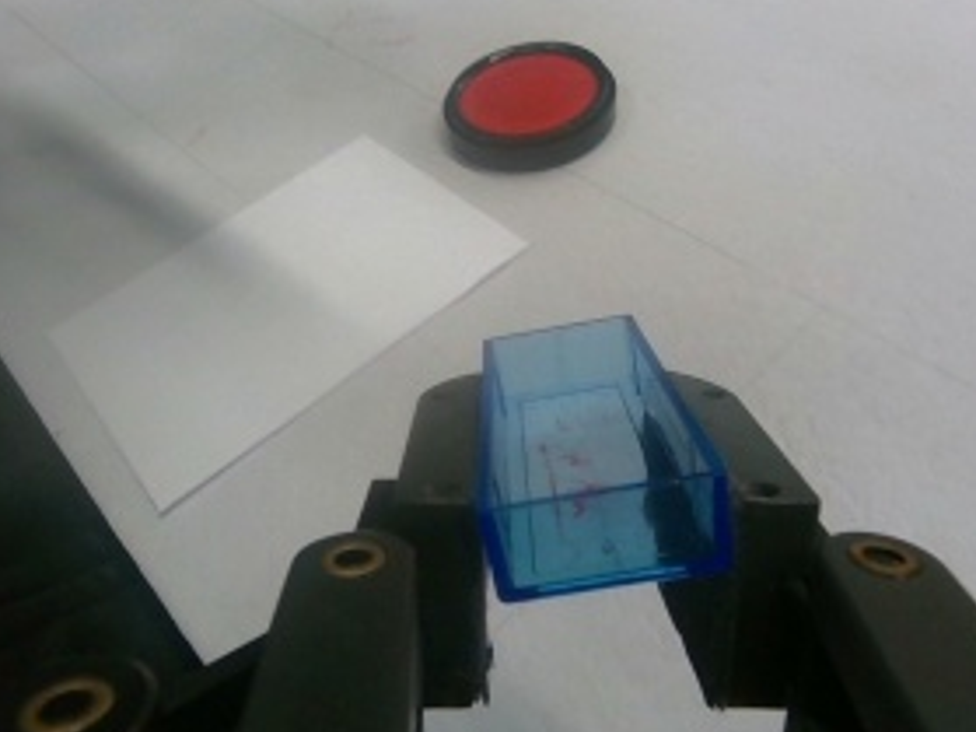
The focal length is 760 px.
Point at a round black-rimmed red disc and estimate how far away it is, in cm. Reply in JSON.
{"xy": [533, 99], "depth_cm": 29.9}
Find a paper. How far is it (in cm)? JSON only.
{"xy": [211, 348], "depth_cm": 26.3}
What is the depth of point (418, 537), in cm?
7.6
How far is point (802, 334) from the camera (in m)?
0.230
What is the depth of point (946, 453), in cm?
20.1
